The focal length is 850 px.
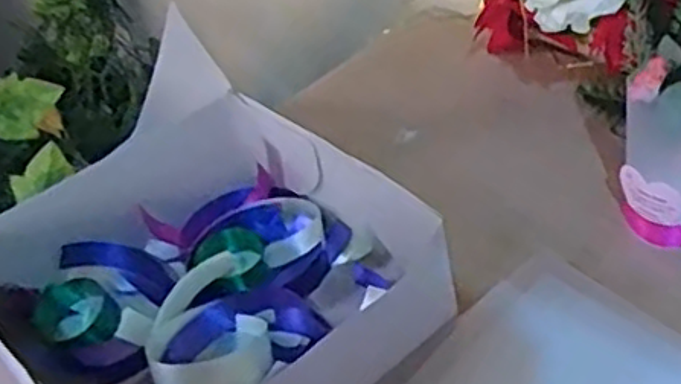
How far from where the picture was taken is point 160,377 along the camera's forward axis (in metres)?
0.45

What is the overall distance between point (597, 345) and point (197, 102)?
297mm

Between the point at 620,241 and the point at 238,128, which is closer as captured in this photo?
the point at 620,241

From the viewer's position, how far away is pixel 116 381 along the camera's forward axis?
1.648 feet

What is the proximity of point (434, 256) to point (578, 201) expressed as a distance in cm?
16.3

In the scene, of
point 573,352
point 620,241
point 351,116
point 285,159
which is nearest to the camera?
point 573,352

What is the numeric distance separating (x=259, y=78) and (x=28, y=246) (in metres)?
0.61

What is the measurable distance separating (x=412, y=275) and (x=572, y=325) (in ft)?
0.35

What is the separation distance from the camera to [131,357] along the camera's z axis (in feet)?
1.63

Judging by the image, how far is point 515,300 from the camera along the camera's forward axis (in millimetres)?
485

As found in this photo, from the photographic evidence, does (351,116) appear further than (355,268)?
Yes

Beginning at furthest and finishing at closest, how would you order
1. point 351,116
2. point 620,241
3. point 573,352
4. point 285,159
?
1. point 351,116
2. point 285,159
3. point 620,241
4. point 573,352

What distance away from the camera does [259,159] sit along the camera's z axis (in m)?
0.59

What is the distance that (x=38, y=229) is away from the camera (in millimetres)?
522

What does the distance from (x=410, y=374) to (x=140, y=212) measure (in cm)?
21.6

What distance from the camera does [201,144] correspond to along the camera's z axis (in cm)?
57.8

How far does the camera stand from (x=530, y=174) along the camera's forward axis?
22.84 inches

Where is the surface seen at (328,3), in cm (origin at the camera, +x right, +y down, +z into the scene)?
(-1.4, -21.5, 96.0)

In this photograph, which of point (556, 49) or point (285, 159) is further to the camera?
point (556, 49)

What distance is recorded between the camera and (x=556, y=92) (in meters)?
0.66

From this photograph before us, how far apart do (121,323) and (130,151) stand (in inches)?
4.27

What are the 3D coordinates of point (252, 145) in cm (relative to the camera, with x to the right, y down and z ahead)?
(-6.0, -3.3, 59.0)

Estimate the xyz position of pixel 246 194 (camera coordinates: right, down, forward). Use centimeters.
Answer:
(-6.4, 0.1, 59.2)
